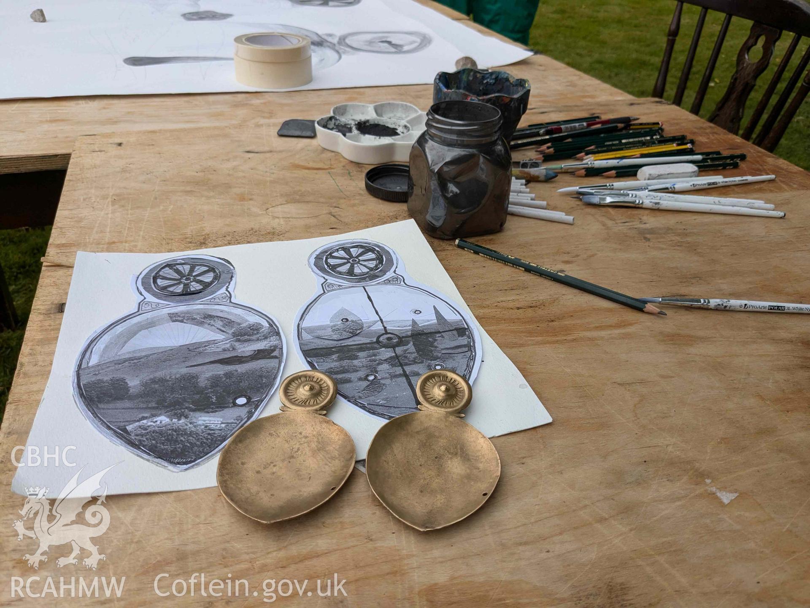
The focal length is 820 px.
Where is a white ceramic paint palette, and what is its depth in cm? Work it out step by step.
Pixel: (371, 131)
Endpoints: (316, 134), (424, 129)
Apparent size = √((424 − 316)² + (134 − 129)²) = 108 px
Real size ≈ 12.3 cm
Distance from the camera = focal length × real size / apparent size = 820 × 12.3 / 108 = 93.4 cm
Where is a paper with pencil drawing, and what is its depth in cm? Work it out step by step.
Pixel: (251, 346)
Endpoints: (49, 383), (478, 326)
Apparent size = √((478 − 49)² + (383 − 326)²) = 433 px
Real size ≈ 33.1 cm
Distance from the camera = focal length × real size / apparent size = 820 × 33.1 / 433 = 62.7 cm
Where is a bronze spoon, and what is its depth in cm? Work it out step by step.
Pixel: (433, 457)
Endpoints: (422, 528), (446, 370)
Apparent size = √((446 − 422)² + (528 − 370)²) = 160 px
Real size ≈ 10.8 cm
Distance from the camera = focal length × real size / apparent size = 820 × 10.8 / 160 = 55.4 cm
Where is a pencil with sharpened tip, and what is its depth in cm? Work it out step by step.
Pixel: (559, 277)
Endpoints: (455, 242), (666, 313)
Apparent size = √((666 − 455)² + (313 − 242)²) = 223 px
Real size ≈ 19.4 cm
Distance from the camera = focal length × real size / apparent size = 820 × 19.4 / 223 = 71.3 cm
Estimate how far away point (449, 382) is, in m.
0.602
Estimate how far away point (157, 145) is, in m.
0.910
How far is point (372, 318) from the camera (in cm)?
66.8
